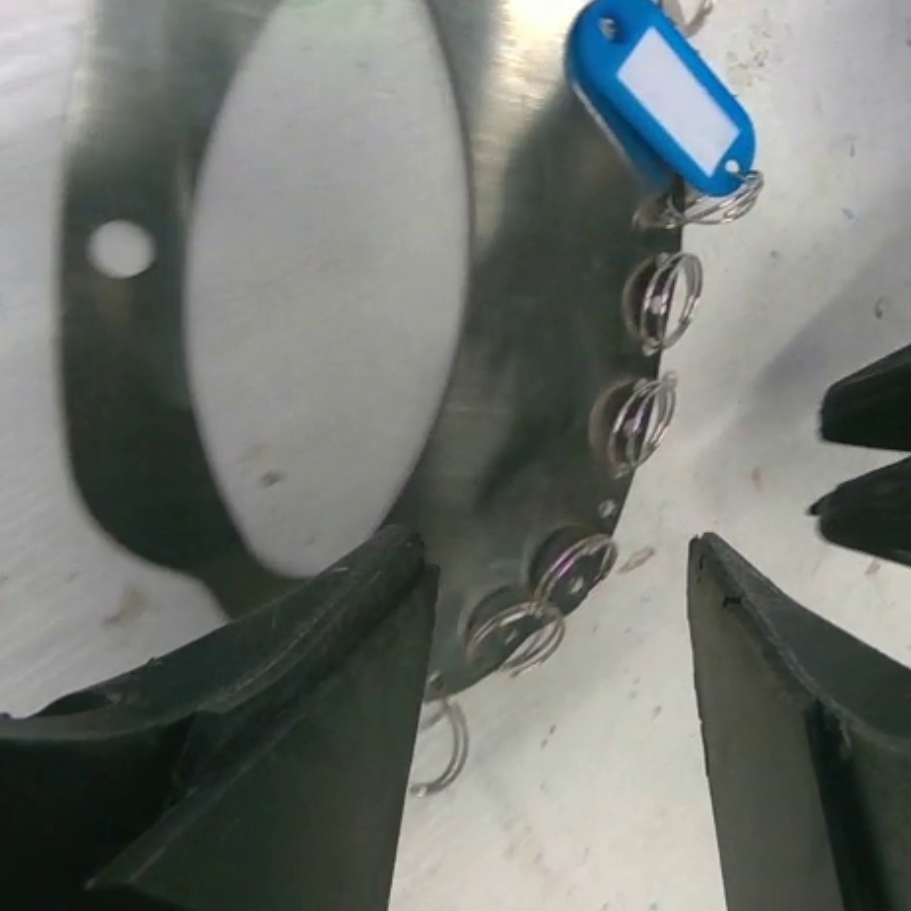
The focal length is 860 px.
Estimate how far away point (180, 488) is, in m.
0.15
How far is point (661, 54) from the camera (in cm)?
17.6
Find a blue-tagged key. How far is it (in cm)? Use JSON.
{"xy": [653, 91], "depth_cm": 17.7}
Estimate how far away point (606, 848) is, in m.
0.23
